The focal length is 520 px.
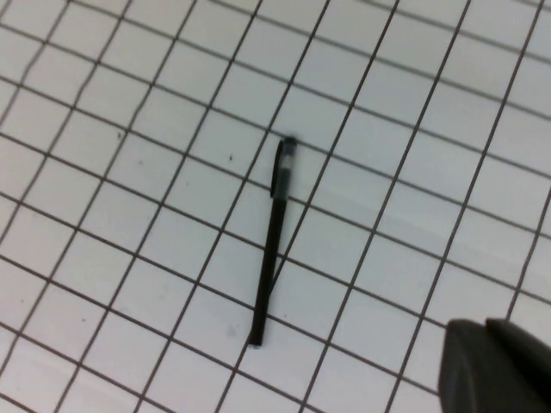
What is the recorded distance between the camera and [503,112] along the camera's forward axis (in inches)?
15.56

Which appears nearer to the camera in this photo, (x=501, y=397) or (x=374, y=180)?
(x=501, y=397)

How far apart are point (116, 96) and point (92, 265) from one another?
140mm

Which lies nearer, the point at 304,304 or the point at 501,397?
the point at 501,397

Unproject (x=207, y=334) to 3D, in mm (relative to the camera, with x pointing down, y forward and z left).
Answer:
(83, 372, 47)

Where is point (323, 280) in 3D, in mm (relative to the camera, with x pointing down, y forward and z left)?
(45, 374, -35)

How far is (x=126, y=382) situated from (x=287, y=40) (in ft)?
0.952

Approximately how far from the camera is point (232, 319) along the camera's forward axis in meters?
0.372

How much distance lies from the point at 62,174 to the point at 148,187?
7.1 centimetres

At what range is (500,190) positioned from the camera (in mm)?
380

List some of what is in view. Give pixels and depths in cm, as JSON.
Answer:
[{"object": "pen", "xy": [269, 259], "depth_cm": 38.0}, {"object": "cap", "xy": [284, 169], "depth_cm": 39.8}]

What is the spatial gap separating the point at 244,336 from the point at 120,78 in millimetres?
234

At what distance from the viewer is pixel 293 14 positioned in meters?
0.433

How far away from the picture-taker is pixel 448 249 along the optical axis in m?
0.372

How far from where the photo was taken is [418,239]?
375 millimetres

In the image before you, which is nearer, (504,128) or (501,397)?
(501,397)

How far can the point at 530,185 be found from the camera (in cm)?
37.9

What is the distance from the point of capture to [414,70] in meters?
0.410
